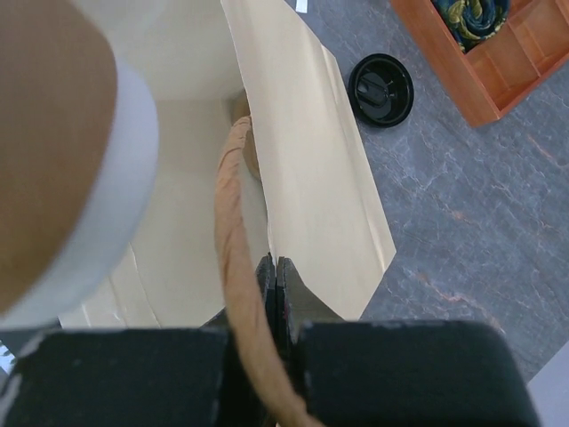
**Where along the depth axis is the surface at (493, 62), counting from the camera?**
around 482 millimeters

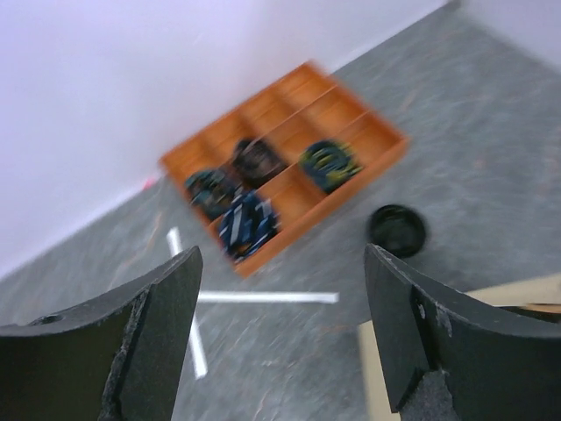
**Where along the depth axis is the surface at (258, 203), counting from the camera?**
around 517 millimeters

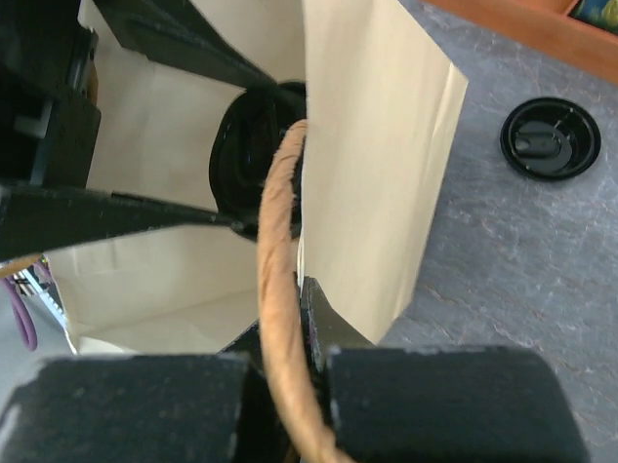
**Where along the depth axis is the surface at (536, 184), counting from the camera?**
around 386 millimeters

